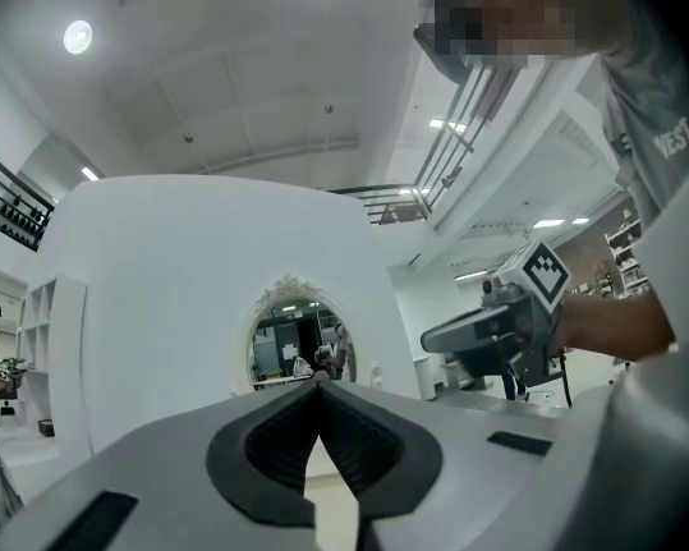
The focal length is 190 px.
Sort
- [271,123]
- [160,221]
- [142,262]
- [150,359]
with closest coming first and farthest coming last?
1. [150,359]
2. [142,262]
3. [160,221]
4. [271,123]

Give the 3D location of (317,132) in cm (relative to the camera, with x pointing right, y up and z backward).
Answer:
(-53.5, 331.3, -387.3)

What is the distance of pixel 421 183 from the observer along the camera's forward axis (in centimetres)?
346.3

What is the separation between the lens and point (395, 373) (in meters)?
0.742

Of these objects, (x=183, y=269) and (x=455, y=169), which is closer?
(x=183, y=269)

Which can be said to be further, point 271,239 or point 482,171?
point 482,171

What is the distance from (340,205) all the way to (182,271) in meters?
0.930

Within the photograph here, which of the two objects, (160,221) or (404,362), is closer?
(404,362)

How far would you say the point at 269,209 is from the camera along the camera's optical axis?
98.5 centimetres

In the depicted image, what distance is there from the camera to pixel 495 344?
189 mm

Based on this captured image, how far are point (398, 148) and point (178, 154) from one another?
5.156m

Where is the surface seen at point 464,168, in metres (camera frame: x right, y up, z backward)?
(1.587, 1.398, -2.190)

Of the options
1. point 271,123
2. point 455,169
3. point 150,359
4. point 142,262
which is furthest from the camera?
point 271,123

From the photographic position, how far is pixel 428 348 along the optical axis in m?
0.217

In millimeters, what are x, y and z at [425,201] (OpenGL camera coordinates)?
(1468, 1339, -3320)

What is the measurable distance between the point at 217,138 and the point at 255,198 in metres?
3.973

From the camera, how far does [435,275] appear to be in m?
4.075

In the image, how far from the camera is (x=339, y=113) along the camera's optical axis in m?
3.531

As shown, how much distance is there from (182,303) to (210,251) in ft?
0.986

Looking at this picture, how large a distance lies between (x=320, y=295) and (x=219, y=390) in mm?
590

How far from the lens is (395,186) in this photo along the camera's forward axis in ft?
10.970

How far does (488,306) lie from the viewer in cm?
23.3

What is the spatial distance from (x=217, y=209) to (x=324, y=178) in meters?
4.709
